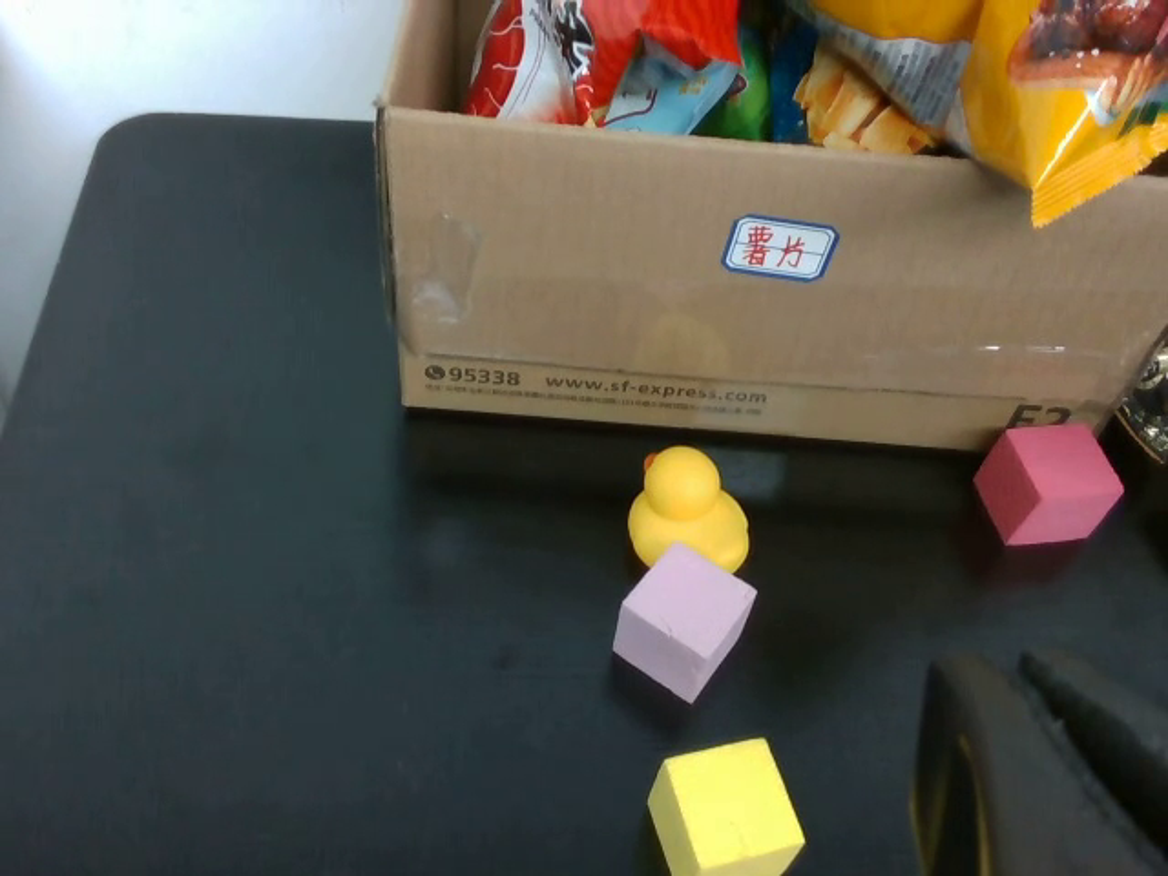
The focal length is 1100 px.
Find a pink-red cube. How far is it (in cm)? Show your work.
Location: (1048, 484)
Edge pixels: (1043, 427), (1053, 540)
Size in the image = √((1053 − 1043)² + (540 − 427)²) = 113 px
Actual size ≈ 4.9 cm
Distance from the camera = focal length × actual size / size in the image = 1100 × 4.9 / 113 = 47.7 cm
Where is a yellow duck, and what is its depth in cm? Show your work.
Location: (683, 506)
Edge pixels: (633, 503), (742, 512)
Size in the image = √((742 − 633)² + (512 − 503)²) = 109 px
Actual size ≈ 4.5 cm
Distance from the camera = focal length × actual size / size in the image = 1100 × 4.5 / 109 = 45.4 cm
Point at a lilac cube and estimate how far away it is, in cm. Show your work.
Location: (683, 619)
Edge pixels: (644, 673), (718, 566)
Size in the image = √((718 − 644)² + (673 − 566)²) = 130 px
Actual size ≈ 5.0 cm
Distance from the camera = focal length × actual size / size in the image = 1100 × 5.0 / 130 = 42.3 cm
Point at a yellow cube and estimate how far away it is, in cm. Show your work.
Location: (719, 803)
Edge pixels: (657, 832), (788, 801)
Size in the image = √((788 − 657)² + (832 − 801)²) = 135 px
Actual size ≈ 4.7 cm
Distance from the camera = focal length × actual size / size in the image = 1100 × 4.7 / 135 = 38.3 cm
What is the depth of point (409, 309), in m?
0.443
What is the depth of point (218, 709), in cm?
40.0
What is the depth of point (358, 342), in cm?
52.6
